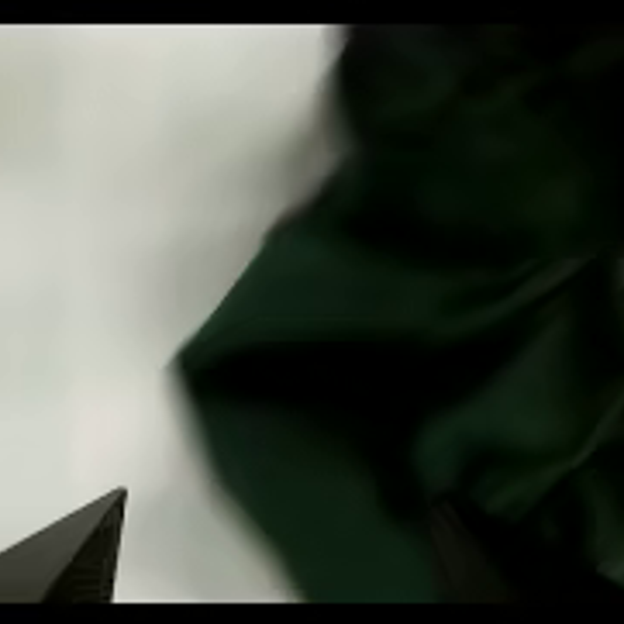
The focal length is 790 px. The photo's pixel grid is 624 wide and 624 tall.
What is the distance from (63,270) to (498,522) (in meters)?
0.20

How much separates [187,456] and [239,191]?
0.362ft

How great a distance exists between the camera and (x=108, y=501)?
0.18 meters

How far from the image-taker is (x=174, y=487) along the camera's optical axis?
31.0cm

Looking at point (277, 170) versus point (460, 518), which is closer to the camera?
point (460, 518)

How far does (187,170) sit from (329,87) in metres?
0.07

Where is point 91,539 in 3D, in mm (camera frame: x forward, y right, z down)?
(161, -46, 48)

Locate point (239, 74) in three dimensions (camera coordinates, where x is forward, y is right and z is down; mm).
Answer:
(329, -30, -98)

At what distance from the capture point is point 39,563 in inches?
5.59

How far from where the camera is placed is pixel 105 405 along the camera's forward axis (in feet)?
1.01

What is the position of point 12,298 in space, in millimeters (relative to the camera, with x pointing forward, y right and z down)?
(304, -117, -5)

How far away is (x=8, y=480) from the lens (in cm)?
29.6

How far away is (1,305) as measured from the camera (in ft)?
0.99

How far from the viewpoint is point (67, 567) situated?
148 mm

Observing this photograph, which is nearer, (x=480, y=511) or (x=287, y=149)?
(x=480, y=511)

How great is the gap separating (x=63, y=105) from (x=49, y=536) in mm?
208

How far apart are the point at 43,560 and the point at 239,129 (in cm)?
22.2

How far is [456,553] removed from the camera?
0.570 feet

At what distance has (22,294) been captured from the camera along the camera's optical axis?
0.30m

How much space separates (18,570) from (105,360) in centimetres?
17.6
